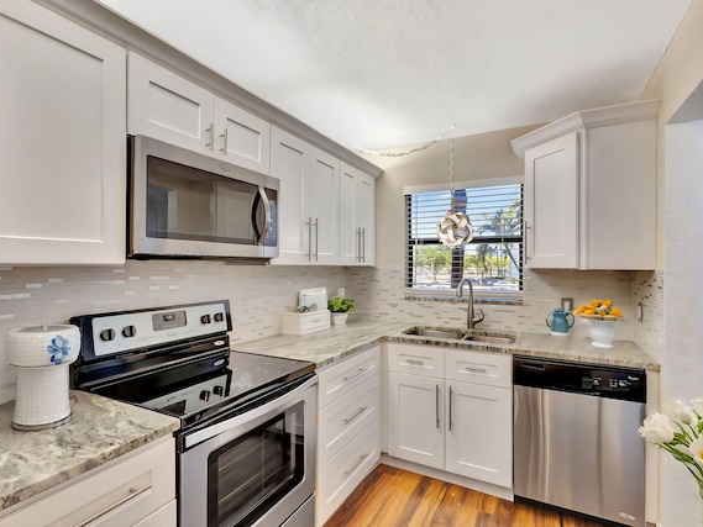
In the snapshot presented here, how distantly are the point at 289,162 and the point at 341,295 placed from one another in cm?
136

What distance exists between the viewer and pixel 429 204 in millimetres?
3336

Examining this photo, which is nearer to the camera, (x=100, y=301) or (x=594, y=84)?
(x=100, y=301)

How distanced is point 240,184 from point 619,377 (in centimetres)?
214

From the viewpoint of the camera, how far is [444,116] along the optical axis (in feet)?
8.85

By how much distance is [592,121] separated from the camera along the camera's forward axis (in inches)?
86.9

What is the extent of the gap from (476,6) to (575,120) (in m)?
1.07

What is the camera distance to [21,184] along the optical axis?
110 cm

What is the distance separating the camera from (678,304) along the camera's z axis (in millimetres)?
1822

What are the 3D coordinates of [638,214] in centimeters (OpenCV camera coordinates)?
(156, -27, 213)

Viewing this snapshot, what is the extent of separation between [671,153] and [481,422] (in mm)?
1745

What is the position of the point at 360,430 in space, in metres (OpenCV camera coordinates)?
(0.05, 1.01, 2.35)

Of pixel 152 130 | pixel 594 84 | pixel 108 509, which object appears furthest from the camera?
pixel 594 84

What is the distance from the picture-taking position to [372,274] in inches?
137

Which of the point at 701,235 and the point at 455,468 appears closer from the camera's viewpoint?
the point at 701,235

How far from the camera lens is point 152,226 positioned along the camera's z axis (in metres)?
1.41

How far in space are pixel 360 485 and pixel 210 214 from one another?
1877 mm

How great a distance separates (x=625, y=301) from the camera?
2.56m

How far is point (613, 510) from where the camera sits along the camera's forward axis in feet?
6.65

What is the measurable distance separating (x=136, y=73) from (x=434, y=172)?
2.38 metres

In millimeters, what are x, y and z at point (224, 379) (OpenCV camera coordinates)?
(-539, 491, 1629)

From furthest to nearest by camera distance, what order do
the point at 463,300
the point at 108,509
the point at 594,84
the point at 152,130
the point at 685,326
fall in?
the point at 463,300
the point at 594,84
the point at 685,326
the point at 152,130
the point at 108,509
